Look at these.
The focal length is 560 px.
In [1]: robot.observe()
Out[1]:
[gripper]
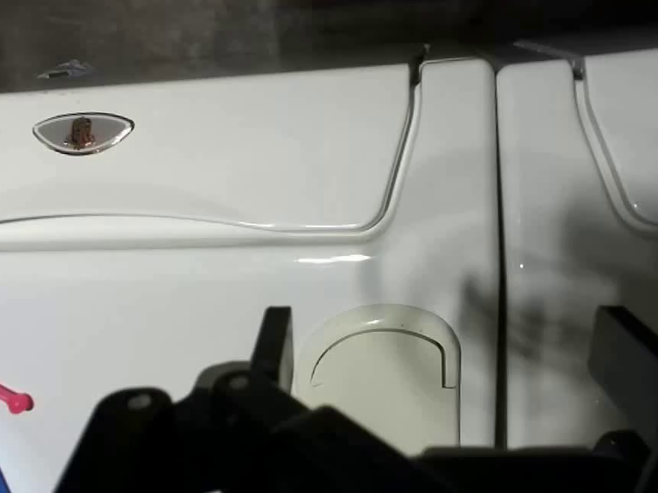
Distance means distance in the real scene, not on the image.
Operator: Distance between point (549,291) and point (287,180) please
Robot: 22.0 cm
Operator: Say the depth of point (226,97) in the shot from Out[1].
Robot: 46.9 cm
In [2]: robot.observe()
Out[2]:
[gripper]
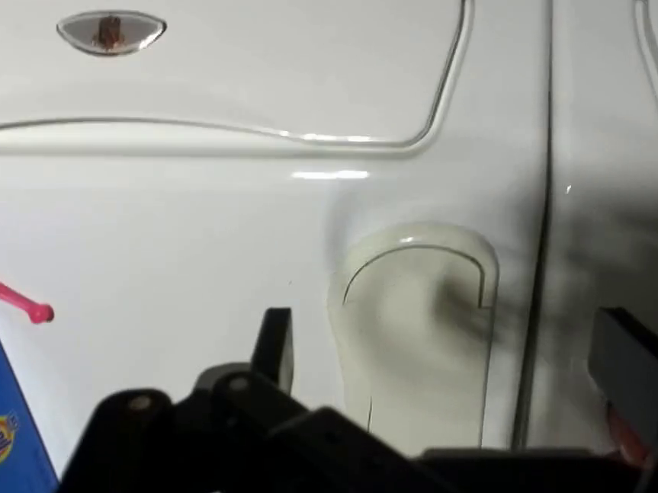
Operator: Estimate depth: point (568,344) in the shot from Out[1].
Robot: 42.9 cm
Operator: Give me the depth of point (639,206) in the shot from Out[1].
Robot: 40.6 cm
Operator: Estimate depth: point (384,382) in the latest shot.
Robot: 48.9 cm
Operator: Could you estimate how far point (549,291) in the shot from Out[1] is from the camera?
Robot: 42.2 cm
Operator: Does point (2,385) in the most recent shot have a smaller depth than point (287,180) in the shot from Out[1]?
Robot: no
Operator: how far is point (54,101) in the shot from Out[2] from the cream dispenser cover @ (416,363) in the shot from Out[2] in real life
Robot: 36.9 cm
